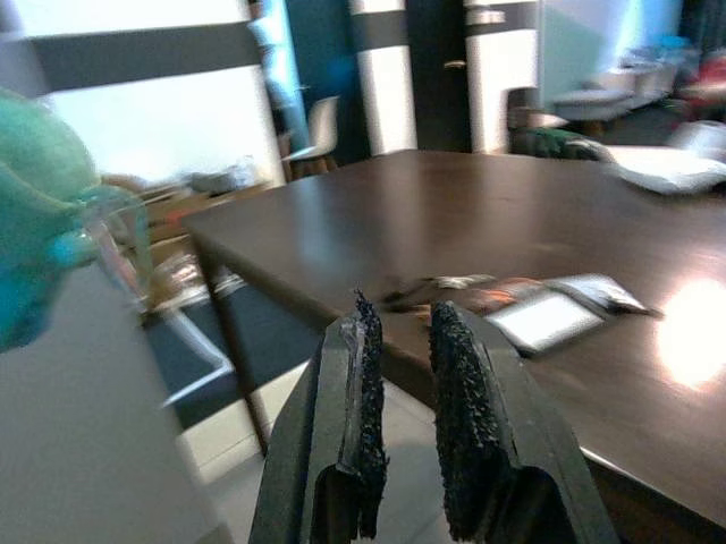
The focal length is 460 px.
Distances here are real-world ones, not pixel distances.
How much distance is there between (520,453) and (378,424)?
0.077 ft

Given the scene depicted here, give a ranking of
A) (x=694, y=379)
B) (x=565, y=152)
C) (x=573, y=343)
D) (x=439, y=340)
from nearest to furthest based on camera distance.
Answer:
(x=439, y=340) < (x=694, y=379) < (x=573, y=343) < (x=565, y=152)

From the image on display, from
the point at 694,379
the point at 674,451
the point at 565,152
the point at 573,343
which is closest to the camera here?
the point at 674,451

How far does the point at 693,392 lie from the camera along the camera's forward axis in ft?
0.911

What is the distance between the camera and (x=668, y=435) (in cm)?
25.3

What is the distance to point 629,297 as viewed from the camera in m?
0.388

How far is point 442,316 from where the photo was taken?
0.340 feet

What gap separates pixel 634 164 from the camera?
2.203 feet

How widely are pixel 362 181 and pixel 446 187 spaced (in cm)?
19.3

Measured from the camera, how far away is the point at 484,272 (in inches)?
18.75

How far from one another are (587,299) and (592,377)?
4.33 inches

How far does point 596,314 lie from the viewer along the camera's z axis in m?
0.372

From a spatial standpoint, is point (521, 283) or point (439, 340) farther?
point (521, 283)

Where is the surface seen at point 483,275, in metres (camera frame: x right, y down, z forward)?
(0.125, 0.013, 0.471)

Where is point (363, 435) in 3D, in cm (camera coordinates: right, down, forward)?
(0.0, 2.8, 7.4)

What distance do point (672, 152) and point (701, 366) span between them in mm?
486

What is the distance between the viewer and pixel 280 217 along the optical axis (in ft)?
2.716

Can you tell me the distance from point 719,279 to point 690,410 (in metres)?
0.185

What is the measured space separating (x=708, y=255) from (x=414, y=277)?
279 millimetres

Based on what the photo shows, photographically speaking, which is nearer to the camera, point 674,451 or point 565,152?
point 674,451

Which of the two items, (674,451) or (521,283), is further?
(521,283)

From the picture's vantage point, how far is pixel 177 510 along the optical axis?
2.775 feet

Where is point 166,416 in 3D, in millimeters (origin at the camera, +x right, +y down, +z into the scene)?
(-347, 273, 814)
